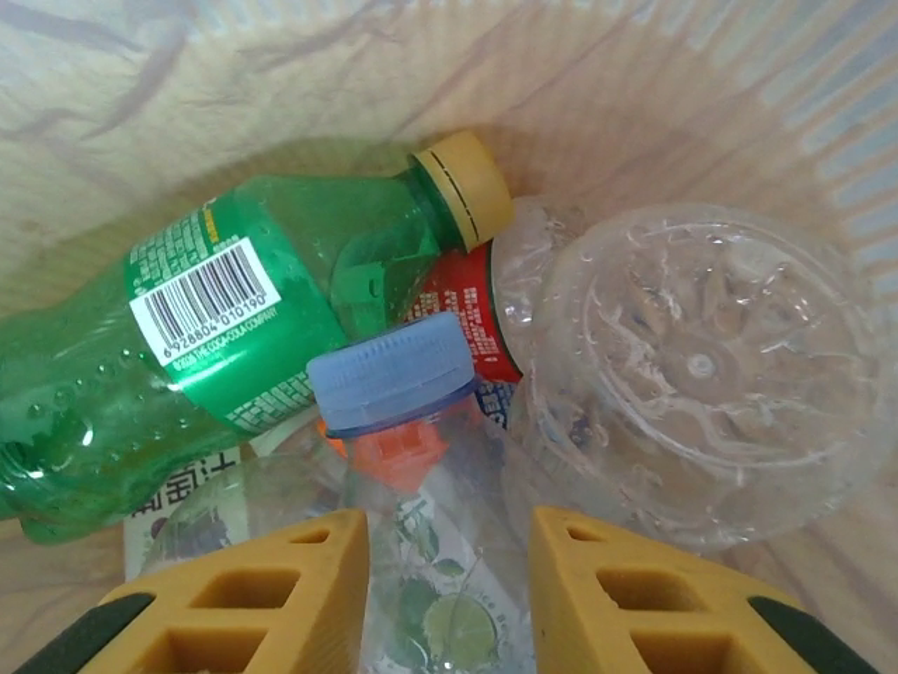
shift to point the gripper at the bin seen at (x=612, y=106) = 0.036 m right and 0.062 m up
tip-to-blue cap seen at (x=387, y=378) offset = 0.011 m left, 0.022 m up and 0.014 m forward
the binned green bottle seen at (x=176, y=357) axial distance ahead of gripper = 0.040 m
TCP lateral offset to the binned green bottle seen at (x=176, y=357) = 0.062 m left
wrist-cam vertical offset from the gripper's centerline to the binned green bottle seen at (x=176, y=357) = 0.011 m up
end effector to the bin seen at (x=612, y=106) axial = 0.066 m
